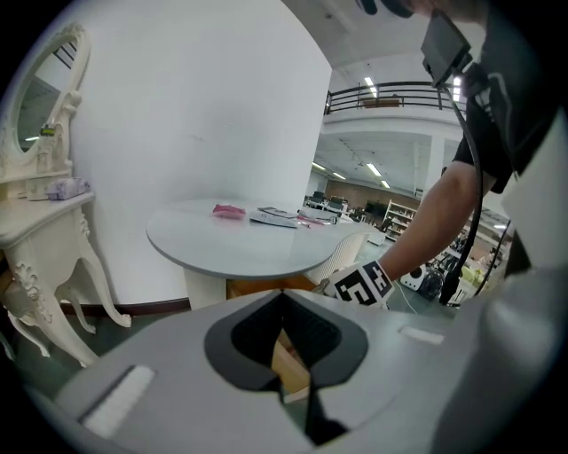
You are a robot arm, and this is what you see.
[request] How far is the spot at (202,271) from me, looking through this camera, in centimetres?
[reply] 15.3cm
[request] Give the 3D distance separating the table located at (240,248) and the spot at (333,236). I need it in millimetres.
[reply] 317mm
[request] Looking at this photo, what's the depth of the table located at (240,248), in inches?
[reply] 8.8in
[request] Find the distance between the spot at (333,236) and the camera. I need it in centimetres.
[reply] 43.0cm
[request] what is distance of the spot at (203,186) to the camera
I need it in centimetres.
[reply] 58.6cm
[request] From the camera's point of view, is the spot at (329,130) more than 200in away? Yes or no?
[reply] no
